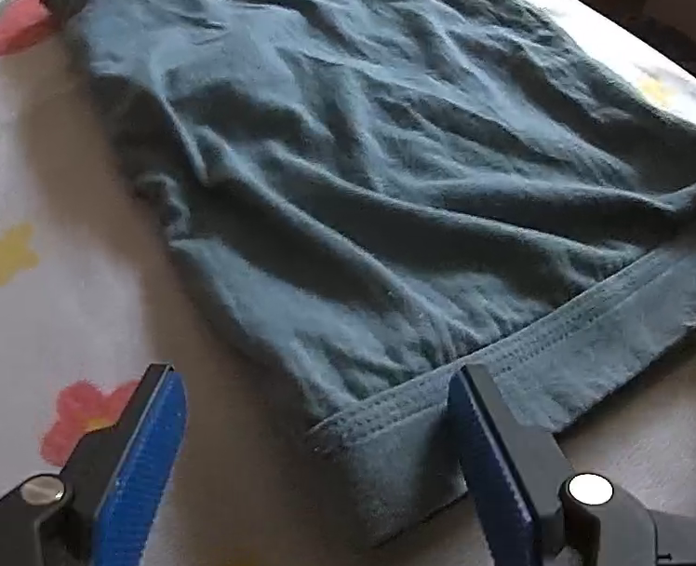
Looking at the point at (x=459, y=354) and the point at (x=266, y=35), the one further back is the point at (x=266, y=35).
The z-distance from the camera to the point at (x=343, y=293) is 14.9 cm.
The real-world distance between the point at (x=108, y=516) and the point at (x=656, y=487) is approximately 13.8 cm.
Of the point at (x=108, y=516) and the point at (x=656, y=487), the one in front from the camera's view is the point at (x=108, y=516).
The range from the camera to the point at (x=69, y=298) is 16.2 cm.
The segment joining the point at (x=387, y=33) and the point at (x=343, y=293) has a length of 15.0 cm.
